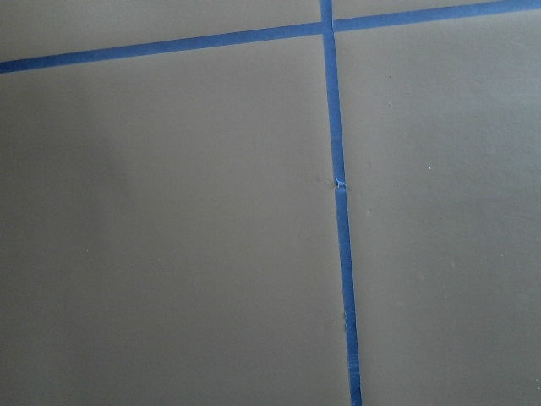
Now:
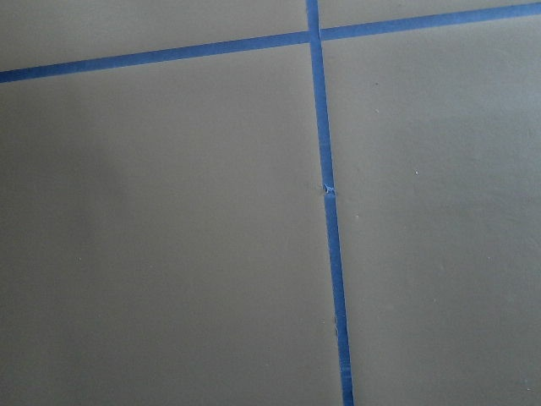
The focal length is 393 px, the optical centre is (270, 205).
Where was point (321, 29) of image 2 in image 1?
[334, 20]
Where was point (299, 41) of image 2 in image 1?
[312, 33]
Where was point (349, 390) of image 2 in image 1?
[357, 386]
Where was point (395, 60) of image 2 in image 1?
[409, 52]
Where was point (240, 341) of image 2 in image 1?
[248, 336]
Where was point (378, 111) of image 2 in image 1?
[391, 104]
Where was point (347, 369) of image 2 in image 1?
[356, 365]
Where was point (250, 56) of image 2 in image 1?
[261, 47]
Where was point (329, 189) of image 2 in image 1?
[340, 183]
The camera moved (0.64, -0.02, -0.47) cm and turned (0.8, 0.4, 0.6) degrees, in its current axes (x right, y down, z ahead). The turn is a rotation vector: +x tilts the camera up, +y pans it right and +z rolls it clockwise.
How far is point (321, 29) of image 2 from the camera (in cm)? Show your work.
Same point in image 1: (334, 20)
Lens distortion: small
With the camera's turn undone = (334, 20) rotated by (-0.8, -0.4, -0.6) degrees = (329, 26)
Disparity in x = 329 - 321 = 8 px, too small to triangulate
Depth by eye ≈ 33.9 cm
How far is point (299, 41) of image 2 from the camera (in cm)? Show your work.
Same point in image 1: (312, 33)
Lens distortion: small
With the camera's turn undone = (312, 33) rotated by (-0.8, -0.4, -0.6) degrees = (307, 39)
Disparity in x = 307 - 299 = 8 px, too small to triangulate
Depth by eye ≈ 34.1 cm
